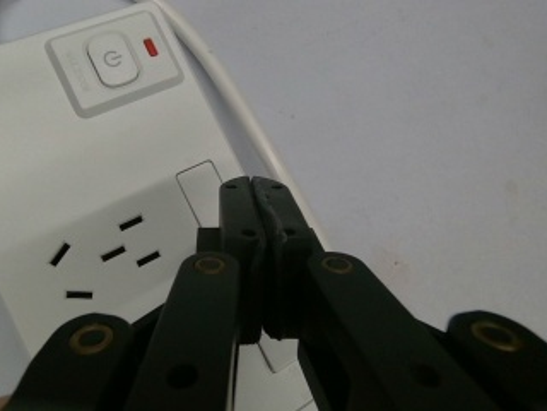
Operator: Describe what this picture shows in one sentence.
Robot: A black gripper with its jaws closed is held over a white power strip with a power button, a small red indicator and socket holes, with a white cable running beside it on a pale surface.
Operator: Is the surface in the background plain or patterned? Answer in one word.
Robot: Plain
Operator: How wide does the switch at [110, 62] measure?
Robot: 1.4cm
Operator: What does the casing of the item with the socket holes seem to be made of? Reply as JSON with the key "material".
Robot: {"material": "plastic"}
